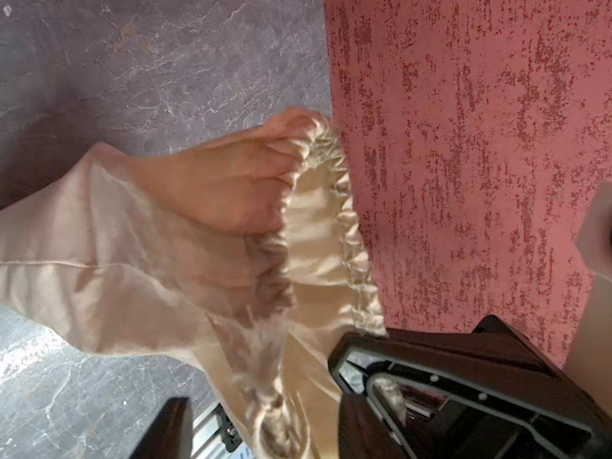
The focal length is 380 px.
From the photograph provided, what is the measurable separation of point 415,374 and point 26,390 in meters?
0.326

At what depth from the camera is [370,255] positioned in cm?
79.1

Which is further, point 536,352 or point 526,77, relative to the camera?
point 526,77

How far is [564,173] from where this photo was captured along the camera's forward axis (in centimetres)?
55.8

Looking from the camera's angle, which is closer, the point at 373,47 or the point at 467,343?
the point at 467,343

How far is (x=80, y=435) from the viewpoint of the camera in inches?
13.84

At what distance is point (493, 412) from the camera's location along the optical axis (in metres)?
0.137

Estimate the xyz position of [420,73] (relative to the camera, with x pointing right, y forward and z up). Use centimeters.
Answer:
(17.7, 60.8, 23.2)

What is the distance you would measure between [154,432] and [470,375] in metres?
0.104

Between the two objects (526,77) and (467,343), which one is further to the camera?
(526,77)

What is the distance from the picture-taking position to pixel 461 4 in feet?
1.783

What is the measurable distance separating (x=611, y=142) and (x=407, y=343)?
1.733 ft

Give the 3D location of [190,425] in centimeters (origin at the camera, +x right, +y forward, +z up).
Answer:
(-3.1, 10.1, -4.8)

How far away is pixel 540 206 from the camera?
59.0 centimetres

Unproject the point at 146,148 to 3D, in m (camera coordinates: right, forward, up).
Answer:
(-0.162, 0.365, 0.076)

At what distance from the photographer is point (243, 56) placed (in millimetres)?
457

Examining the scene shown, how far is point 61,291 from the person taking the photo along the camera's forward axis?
234 mm

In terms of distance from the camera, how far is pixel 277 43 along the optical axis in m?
0.506

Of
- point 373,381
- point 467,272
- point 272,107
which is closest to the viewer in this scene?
point 373,381

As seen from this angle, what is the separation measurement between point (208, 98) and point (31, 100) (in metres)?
0.187

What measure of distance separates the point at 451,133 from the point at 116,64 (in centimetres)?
49.5

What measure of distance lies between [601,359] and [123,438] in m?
0.409

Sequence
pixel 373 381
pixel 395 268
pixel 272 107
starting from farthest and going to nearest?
pixel 395 268
pixel 272 107
pixel 373 381
